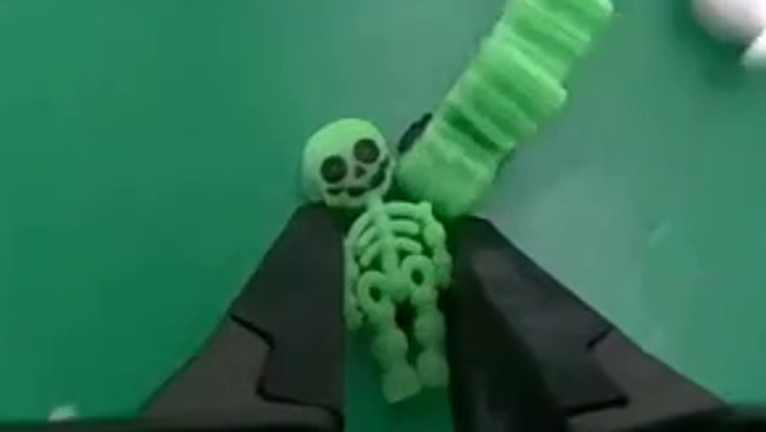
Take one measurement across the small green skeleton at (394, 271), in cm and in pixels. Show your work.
Real size ~ 3.7 cm
Opposite edges: (347, 118), (429, 385)
Apparent size = sqrt((429 - 347)**2 + (385 - 118)**2) = 279 px
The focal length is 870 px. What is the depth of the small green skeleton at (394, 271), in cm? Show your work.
Depth = focal length * real size / apparent size = 870 * 3.7 / 279 = 11.5 cm
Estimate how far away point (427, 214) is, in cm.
11.5
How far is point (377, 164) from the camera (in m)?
0.120
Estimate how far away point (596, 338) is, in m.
0.076
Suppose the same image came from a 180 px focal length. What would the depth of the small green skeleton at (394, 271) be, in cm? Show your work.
Depth = focal length * real size / apparent size = 180 * 3.7 / 279 = 2.4 cm
